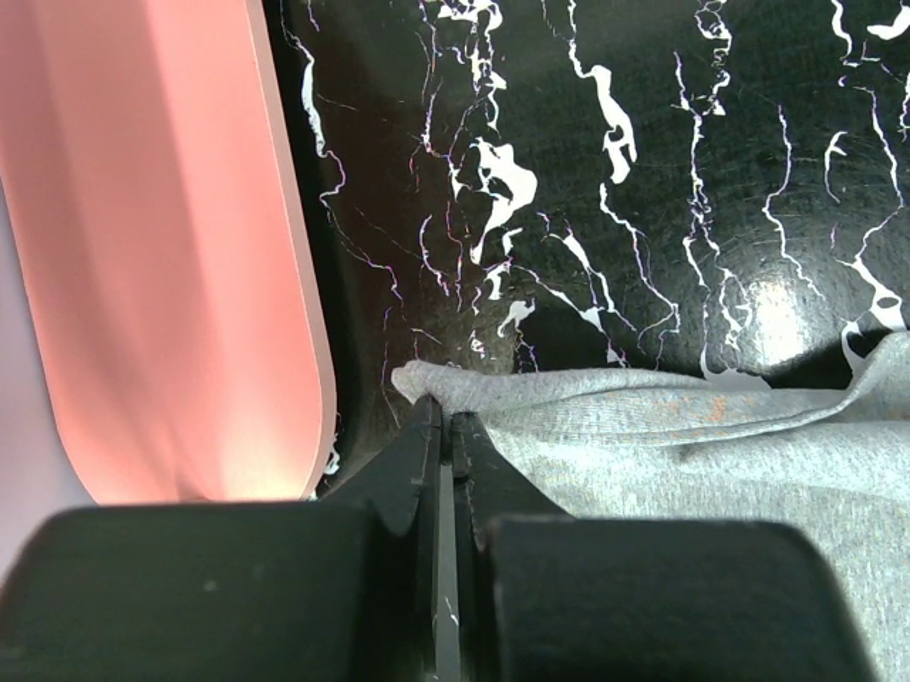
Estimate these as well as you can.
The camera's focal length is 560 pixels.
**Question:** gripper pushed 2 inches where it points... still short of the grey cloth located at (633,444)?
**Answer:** No

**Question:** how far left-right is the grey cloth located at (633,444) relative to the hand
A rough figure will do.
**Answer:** From here, 7 centimetres to the right.

